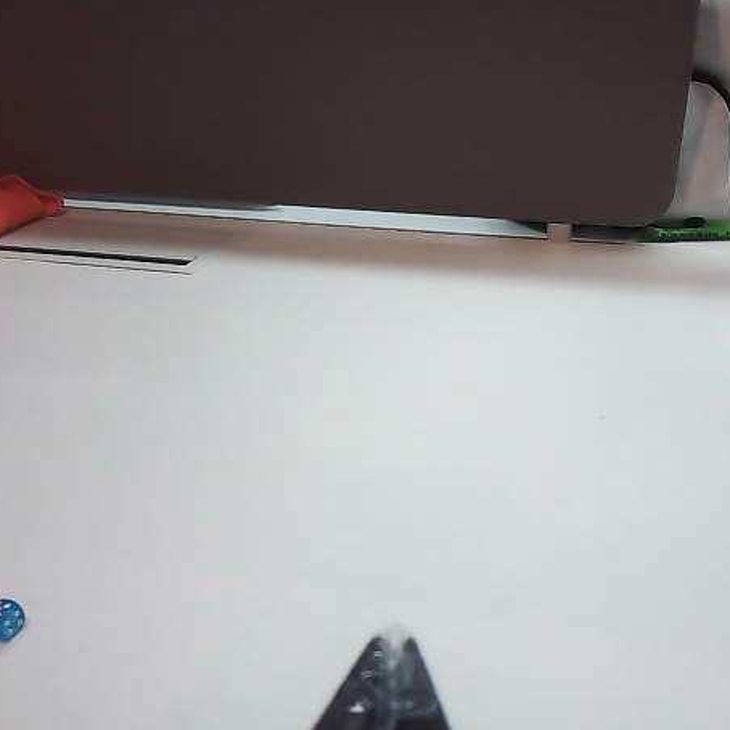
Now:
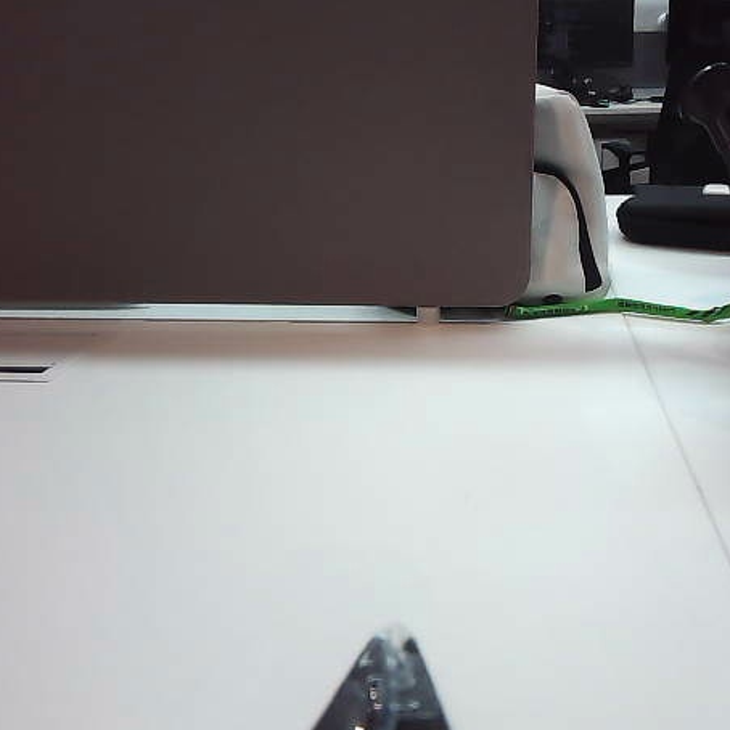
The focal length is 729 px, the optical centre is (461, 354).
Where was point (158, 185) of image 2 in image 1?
[297, 83]
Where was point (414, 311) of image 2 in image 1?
[544, 227]
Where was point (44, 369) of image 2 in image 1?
[183, 261]
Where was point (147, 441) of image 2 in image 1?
[284, 336]
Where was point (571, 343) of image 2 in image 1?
[714, 269]
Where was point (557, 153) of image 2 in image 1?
[717, 59]
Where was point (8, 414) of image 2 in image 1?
[155, 301]
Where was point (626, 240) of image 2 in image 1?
out of view
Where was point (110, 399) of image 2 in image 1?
[247, 294]
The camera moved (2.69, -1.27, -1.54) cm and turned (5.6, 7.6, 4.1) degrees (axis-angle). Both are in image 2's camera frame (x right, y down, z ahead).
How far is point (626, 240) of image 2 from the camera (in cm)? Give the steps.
Match in image 1: out of view, so can't triangulate
Depth by eye ≈ 106.6 cm
